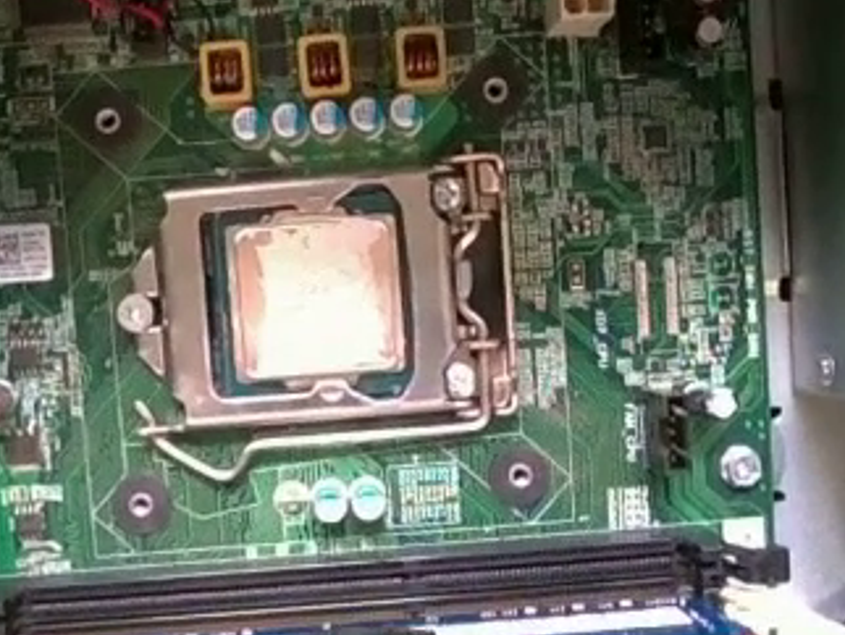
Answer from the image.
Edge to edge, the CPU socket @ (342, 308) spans 0.05 metres.
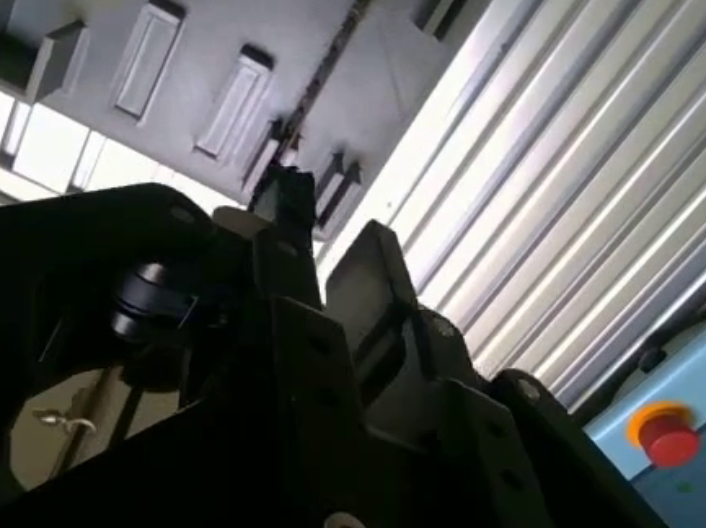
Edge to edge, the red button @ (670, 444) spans 0.03 metres.
